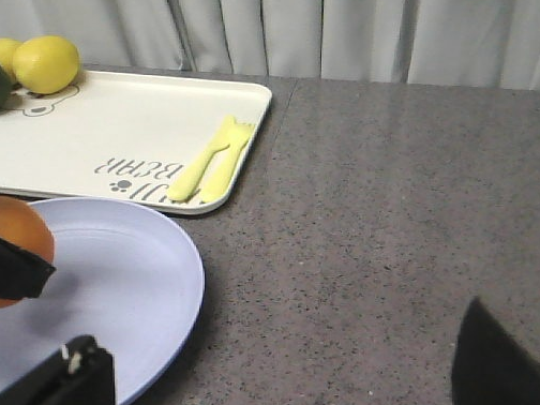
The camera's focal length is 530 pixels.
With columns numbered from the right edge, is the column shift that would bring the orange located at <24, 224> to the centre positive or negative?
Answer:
negative
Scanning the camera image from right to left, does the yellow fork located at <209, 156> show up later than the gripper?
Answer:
yes
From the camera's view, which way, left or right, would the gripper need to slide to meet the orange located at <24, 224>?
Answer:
left
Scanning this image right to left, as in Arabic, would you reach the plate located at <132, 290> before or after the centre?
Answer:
after
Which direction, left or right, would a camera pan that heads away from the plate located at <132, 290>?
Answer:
right
